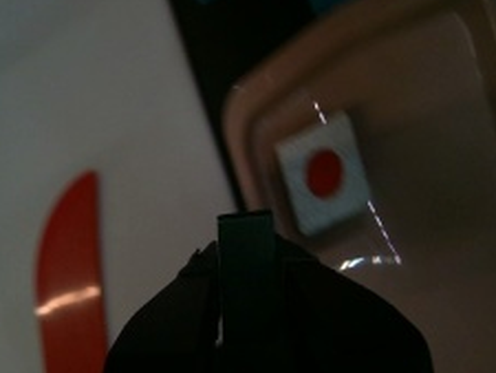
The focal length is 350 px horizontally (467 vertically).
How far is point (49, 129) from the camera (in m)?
0.186
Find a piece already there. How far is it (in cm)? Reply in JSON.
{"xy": [320, 173], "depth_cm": 18.2}
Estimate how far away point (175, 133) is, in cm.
18.6
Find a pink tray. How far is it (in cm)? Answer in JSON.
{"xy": [441, 89], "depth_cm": 18.3}
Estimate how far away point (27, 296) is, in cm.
19.5
